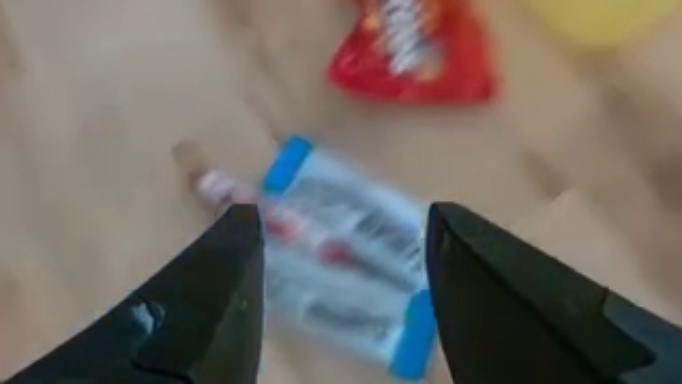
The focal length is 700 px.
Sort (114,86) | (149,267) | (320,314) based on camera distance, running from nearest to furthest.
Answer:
(320,314) < (149,267) < (114,86)

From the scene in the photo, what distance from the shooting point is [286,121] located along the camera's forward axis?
0.31 meters

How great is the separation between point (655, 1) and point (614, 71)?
35mm

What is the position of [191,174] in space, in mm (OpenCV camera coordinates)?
(-66, -8, 307)

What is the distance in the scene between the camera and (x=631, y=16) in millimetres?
288

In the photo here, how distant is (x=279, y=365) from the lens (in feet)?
0.92

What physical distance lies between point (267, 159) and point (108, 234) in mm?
79

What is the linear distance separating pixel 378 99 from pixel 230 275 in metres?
0.23

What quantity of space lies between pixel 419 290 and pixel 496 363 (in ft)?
0.60

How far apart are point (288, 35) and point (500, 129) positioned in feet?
0.34

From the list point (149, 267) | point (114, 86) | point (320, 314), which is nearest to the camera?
point (320, 314)

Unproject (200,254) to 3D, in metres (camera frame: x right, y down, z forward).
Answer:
(-0.017, 0.007, 0.086)

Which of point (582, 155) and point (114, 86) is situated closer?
point (582, 155)

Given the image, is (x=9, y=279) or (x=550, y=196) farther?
(x=9, y=279)

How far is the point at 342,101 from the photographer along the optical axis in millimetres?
303

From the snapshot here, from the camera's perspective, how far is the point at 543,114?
286 millimetres

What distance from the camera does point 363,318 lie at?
10.50 inches

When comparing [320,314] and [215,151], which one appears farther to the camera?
[215,151]

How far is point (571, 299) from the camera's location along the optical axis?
76 mm

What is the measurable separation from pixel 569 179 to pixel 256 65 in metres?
0.14

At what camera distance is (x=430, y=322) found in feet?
0.87

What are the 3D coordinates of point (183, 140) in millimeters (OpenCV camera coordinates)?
(-72, -24, 312)

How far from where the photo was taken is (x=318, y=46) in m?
0.31
